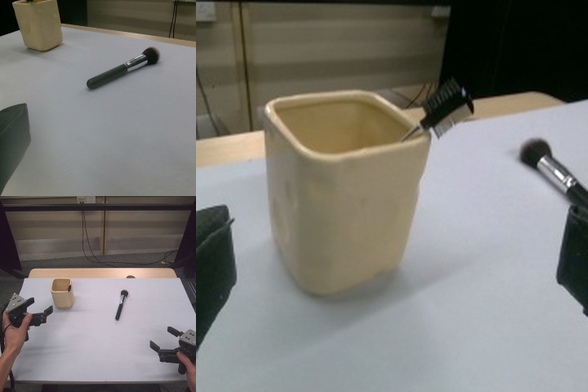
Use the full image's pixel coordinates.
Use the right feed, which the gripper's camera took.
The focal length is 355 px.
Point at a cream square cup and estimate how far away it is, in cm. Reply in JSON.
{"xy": [343, 198], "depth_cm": 18.3}
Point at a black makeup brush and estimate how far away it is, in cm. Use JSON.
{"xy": [556, 177], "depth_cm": 36.8}
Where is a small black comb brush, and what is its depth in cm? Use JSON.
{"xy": [443, 105], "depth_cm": 18.8}
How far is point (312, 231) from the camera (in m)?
0.195
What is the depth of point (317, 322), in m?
0.219
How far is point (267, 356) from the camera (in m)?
0.198
